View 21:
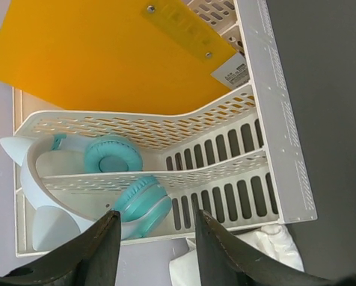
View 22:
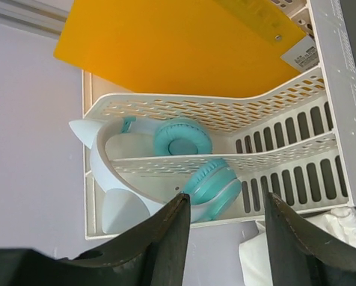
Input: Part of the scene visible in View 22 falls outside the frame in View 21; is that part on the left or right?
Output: Left
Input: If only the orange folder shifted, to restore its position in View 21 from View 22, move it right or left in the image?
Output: Left
